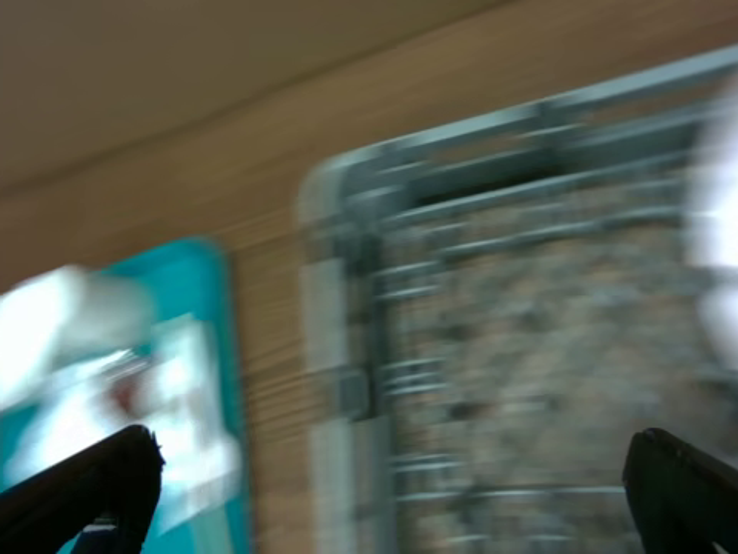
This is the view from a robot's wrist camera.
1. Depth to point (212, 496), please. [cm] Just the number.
41.7
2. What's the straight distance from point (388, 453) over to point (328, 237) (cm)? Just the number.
14.1
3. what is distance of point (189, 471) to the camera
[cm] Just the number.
42.6
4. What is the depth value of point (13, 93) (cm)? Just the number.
49.3
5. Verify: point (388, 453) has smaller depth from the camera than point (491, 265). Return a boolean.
true
